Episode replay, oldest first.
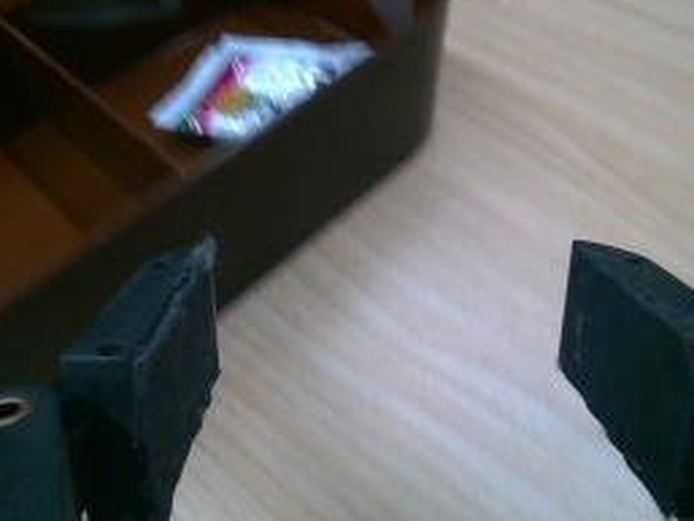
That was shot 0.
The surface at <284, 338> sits 7 in from the camera.
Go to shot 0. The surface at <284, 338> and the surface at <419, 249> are 2 in apart.
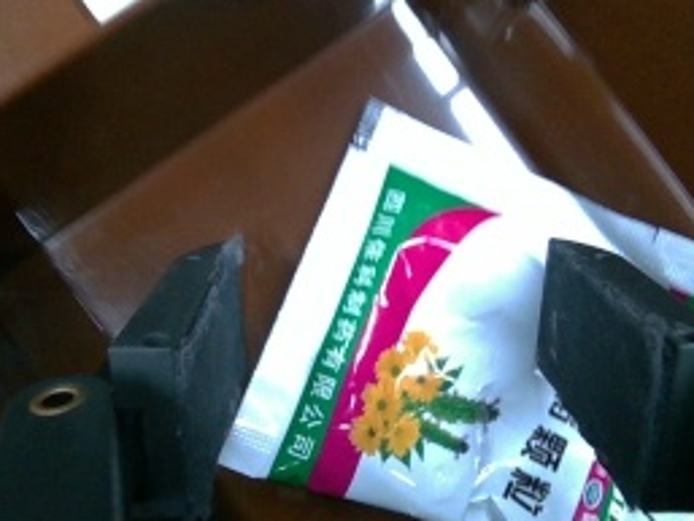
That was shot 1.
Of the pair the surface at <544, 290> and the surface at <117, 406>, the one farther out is the surface at <544, 290>.
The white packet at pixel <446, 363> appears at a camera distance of 4 in.
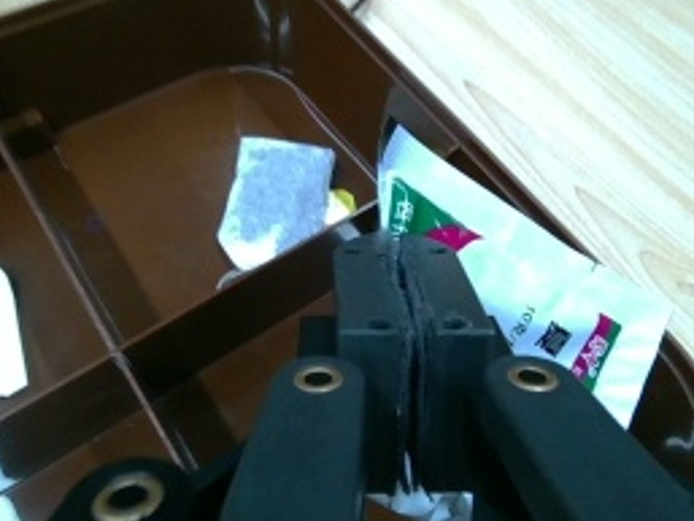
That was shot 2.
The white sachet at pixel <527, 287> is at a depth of 5 in.
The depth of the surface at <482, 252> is 5 in.
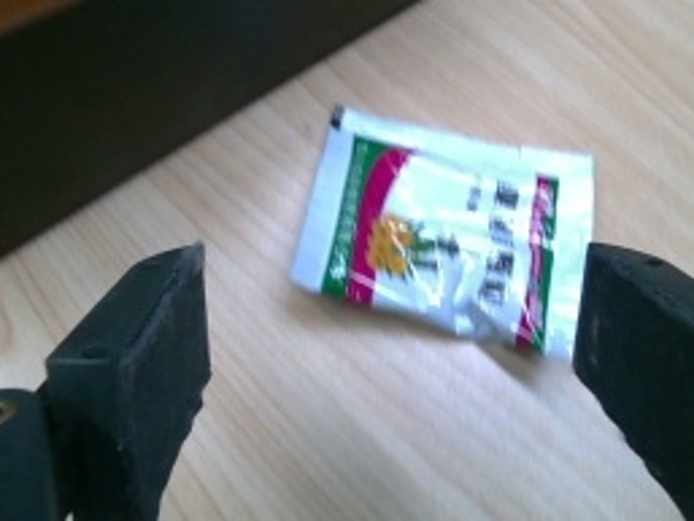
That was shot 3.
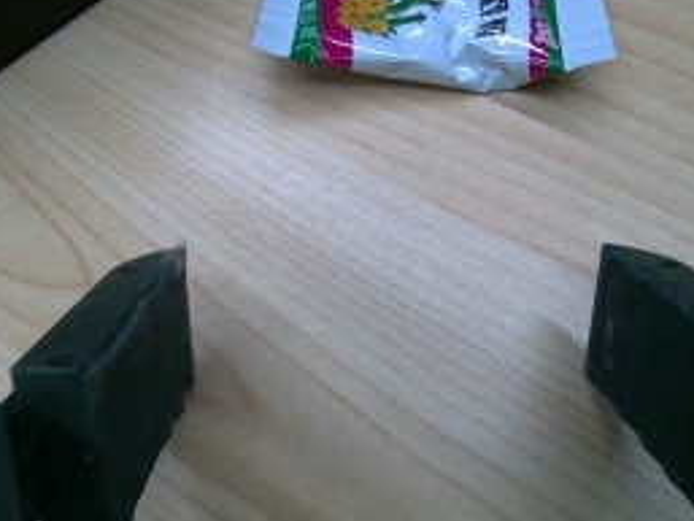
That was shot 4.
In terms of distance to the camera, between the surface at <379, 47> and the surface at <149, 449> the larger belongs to the surface at <379, 47>.
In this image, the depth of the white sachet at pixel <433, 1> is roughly 5 in.
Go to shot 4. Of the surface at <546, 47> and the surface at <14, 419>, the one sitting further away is the surface at <546, 47>.
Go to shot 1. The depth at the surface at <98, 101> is 3 in.
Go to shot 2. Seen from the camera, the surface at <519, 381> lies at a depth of 3 in.
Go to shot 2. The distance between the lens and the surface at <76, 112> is 10 in.
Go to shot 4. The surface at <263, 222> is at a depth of 5 in.
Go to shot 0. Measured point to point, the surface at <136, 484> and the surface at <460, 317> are 5 in apart.
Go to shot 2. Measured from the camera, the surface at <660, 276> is 10 in away.
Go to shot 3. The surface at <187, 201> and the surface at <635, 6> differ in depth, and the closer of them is the surface at <187, 201>.
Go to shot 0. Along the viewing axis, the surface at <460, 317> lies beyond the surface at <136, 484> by 5 in.
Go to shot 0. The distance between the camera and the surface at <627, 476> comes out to 6 in.
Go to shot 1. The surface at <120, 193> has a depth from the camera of 4 in.
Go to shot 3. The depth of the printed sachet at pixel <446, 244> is 6 in.
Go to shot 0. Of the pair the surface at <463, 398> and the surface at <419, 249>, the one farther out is the surface at <419, 249>.
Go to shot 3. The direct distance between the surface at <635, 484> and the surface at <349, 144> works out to 5 in.
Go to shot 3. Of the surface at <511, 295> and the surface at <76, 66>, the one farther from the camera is the surface at <511, 295>.
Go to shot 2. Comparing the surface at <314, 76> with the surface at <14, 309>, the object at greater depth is the surface at <314, 76>.
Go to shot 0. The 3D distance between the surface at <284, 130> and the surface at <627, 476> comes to 5 in.
